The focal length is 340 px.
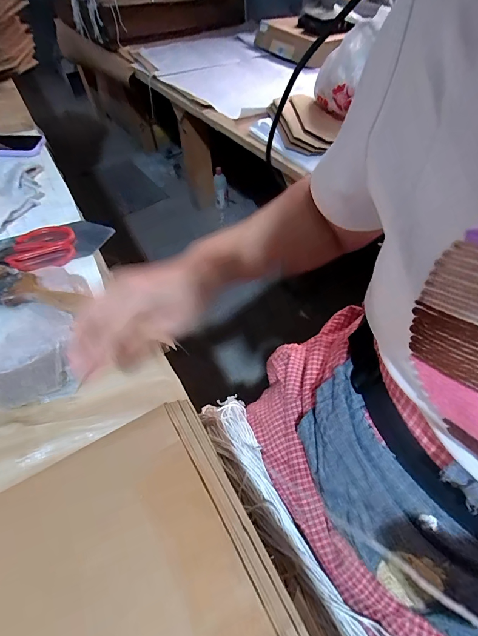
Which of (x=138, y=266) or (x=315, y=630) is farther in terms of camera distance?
(x=315, y=630)

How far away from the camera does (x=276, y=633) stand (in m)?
0.233

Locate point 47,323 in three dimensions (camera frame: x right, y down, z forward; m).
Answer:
(-0.200, 0.005, 0.359)

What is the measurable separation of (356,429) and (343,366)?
0.065 metres

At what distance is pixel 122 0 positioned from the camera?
4.936 ft

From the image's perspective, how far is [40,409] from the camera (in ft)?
1.184

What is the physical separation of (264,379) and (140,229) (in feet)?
3.055

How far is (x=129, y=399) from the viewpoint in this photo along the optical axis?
14.47 inches

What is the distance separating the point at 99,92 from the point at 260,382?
228.6cm

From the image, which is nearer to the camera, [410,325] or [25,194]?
[410,325]

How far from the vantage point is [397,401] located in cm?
27.0

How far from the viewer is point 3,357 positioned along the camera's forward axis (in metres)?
0.333

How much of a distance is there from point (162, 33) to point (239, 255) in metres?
1.982

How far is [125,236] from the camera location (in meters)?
1.594

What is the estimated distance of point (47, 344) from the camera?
13.37 inches

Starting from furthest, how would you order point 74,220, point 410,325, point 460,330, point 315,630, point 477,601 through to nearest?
point 74,220 > point 315,630 > point 477,601 > point 410,325 > point 460,330

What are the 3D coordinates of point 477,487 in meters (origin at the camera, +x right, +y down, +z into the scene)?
(0.143, 0.103, 0.207)

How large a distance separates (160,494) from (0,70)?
4.291 feet

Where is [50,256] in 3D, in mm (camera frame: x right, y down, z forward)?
(-287, -94, 522)

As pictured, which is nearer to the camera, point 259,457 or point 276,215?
point 276,215

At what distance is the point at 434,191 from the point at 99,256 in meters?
0.456

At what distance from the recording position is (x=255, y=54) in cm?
141.7

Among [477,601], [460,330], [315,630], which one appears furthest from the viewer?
[315,630]
